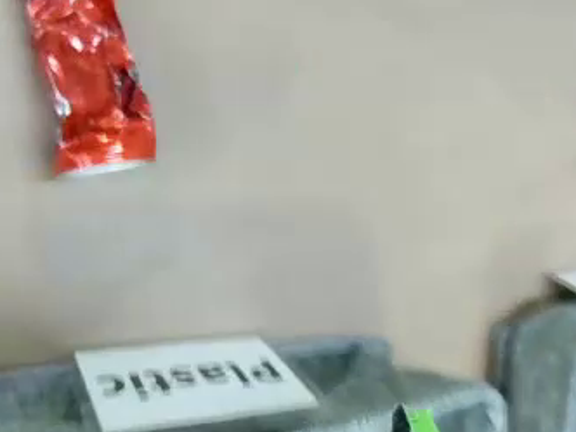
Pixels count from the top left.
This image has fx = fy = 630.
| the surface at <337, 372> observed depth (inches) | 14.1 |
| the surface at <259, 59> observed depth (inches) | 14.4 |
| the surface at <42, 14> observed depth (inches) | 10.9 |
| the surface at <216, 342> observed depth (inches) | 13.7 |
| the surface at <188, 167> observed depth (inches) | 13.5 |
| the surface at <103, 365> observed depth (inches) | 11.9 |
